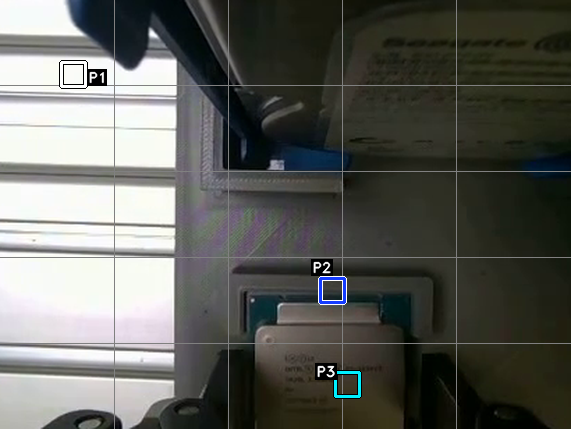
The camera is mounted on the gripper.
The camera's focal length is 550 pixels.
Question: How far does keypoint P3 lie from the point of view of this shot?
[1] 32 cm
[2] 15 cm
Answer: 2

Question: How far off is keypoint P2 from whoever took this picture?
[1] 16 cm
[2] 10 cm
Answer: 1

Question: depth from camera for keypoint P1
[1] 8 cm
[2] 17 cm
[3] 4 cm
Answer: 2

